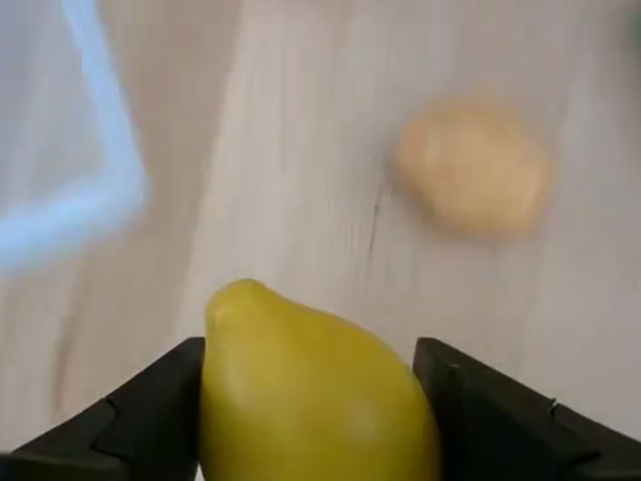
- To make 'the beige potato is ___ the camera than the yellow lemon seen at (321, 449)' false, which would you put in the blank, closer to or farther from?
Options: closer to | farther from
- closer to
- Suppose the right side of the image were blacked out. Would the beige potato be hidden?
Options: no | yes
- yes
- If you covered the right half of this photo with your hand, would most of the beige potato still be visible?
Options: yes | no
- no
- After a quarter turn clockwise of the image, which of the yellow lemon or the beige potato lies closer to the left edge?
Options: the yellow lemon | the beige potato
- the yellow lemon
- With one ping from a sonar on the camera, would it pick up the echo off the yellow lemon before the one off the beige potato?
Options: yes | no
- yes
